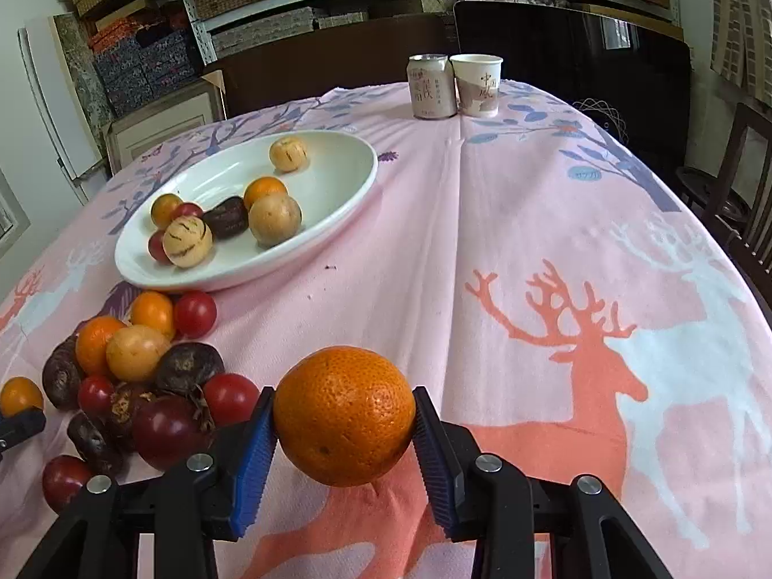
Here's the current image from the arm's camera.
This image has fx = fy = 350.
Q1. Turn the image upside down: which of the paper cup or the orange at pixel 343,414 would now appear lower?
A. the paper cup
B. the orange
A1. A.

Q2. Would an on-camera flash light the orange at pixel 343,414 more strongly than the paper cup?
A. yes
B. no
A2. A.

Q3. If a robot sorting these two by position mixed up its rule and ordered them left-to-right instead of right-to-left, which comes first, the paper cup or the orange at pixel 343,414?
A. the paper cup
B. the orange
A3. B.

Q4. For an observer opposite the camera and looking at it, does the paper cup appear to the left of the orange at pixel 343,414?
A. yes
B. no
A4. A.

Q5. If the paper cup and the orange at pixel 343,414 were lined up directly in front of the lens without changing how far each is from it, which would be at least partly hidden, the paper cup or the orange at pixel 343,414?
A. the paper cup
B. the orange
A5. A.

